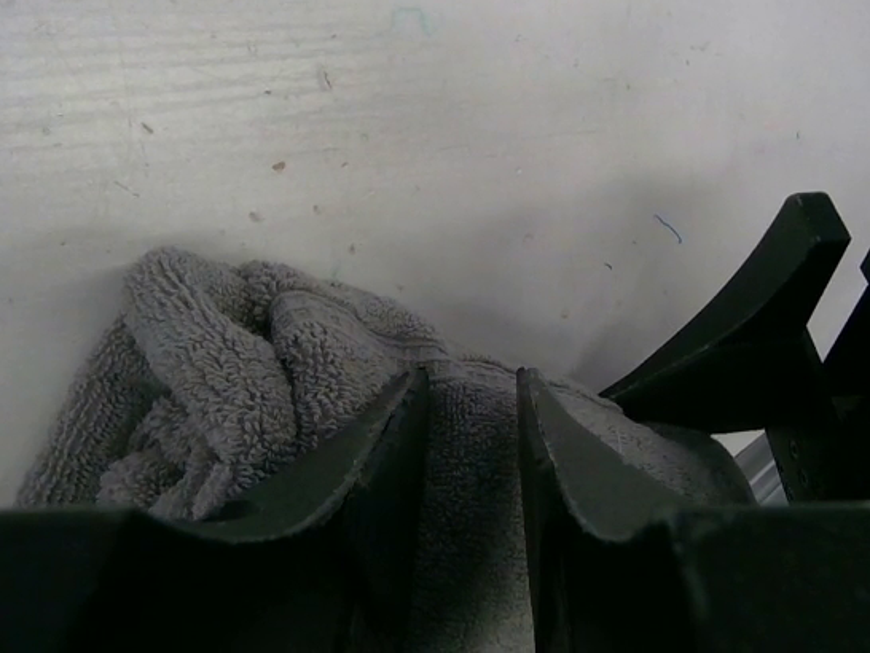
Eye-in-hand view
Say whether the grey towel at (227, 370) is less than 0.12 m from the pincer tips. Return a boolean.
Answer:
True
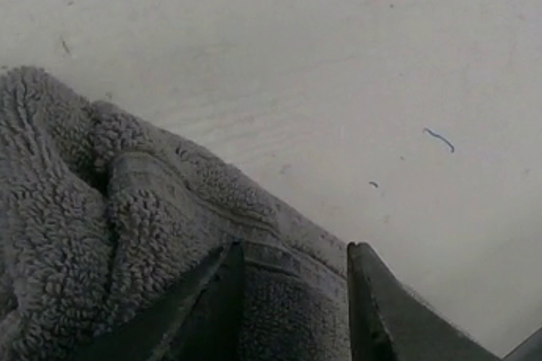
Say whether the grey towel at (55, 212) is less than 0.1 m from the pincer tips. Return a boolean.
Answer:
True
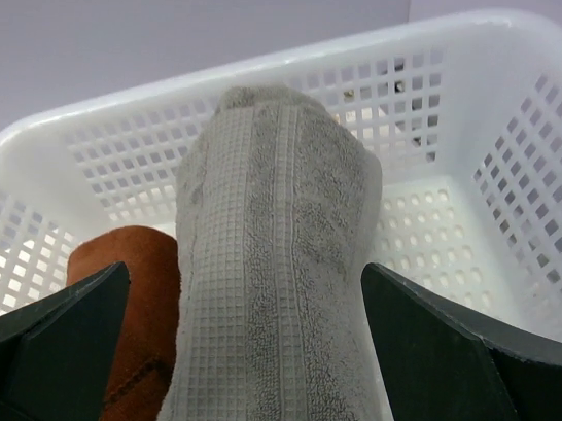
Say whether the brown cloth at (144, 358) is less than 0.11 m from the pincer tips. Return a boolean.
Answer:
True
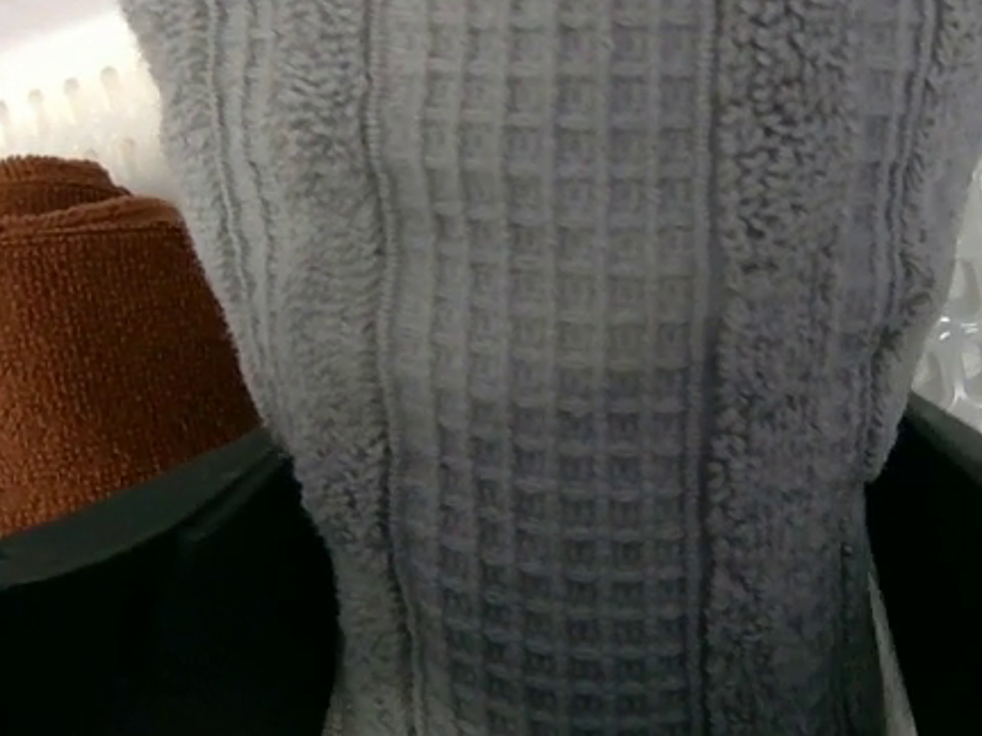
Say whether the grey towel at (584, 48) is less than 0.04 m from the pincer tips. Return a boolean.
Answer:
False
